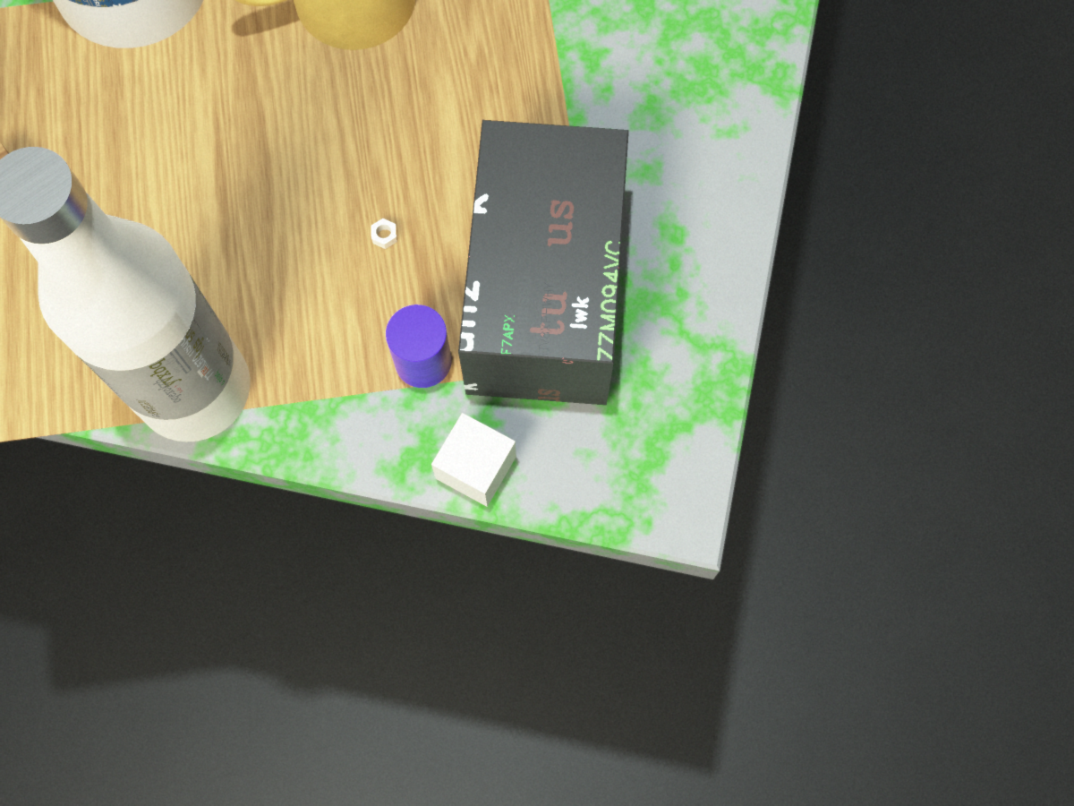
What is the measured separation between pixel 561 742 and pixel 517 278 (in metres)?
0.73

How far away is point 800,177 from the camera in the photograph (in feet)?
4.70

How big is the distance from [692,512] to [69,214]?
1.104ft

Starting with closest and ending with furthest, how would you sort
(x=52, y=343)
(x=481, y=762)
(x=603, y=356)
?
1. (x=603, y=356)
2. (x=52, y=343)
3. (x=481, y=762)

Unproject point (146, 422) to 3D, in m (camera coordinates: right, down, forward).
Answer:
(-0.194, 0.010, 0.664)

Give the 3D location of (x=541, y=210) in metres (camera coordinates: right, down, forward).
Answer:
(0.002, -0.093, 0.644)

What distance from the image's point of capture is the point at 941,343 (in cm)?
137.7

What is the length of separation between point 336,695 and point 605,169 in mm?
770

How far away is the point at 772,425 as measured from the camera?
1351 mm

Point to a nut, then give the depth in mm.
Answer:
[381,227], 712 mm

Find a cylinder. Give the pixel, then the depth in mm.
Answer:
(419,346), 651 mm

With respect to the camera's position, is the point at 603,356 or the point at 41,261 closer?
the point at 41,261

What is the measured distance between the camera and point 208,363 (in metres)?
0.61

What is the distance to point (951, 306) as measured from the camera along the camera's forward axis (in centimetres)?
138.9

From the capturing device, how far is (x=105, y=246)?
50.7 centimetres

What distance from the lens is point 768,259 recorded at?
71.1cm

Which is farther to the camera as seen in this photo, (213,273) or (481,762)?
(481,762)

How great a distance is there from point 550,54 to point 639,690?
2.335ft

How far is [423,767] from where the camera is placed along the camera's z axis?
125.3 centimetres
